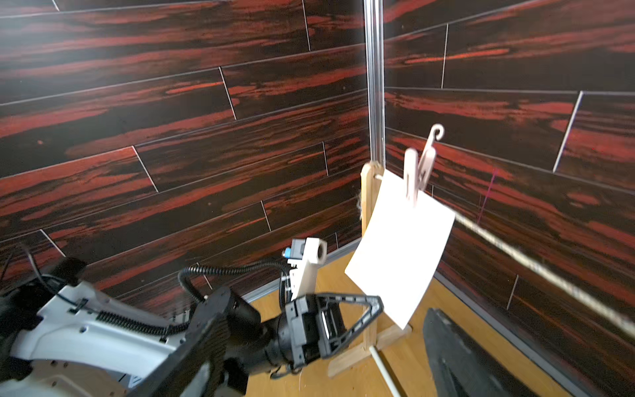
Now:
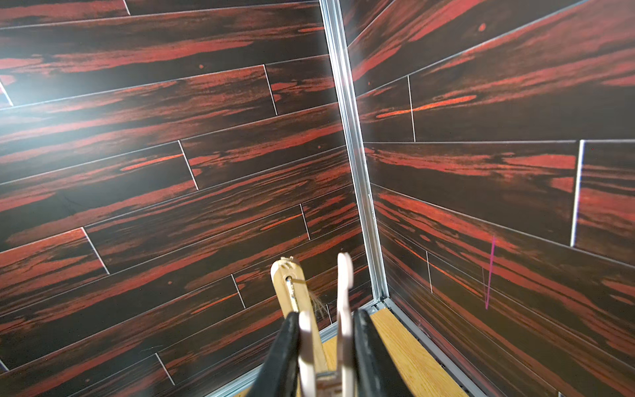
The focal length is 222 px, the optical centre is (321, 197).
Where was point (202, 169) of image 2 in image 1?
[240, 99]
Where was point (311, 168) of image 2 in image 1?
[335, 108]
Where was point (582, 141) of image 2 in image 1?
[581, 92]
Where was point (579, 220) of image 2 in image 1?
[564, 152]
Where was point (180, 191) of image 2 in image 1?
[219, 119]
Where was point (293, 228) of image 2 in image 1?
[314, 164]
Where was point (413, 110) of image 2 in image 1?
[446, 58]
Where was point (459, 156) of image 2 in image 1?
[482, 102]
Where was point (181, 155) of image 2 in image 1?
[221, 83]
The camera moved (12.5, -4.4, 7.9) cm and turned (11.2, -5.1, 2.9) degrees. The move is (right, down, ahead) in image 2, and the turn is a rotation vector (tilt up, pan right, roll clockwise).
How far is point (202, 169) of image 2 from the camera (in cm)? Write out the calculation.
Match in image 1: (240, 99)
Lens distortion: small, but non-square pixels can throw off triangulation
Depth ~ 53.8 cm
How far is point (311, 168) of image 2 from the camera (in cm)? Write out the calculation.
Match in image 1: (335, 108)
Lens distortion: small, but non-square pixels can throw off triangulation
Depth ~ 63.8 cm
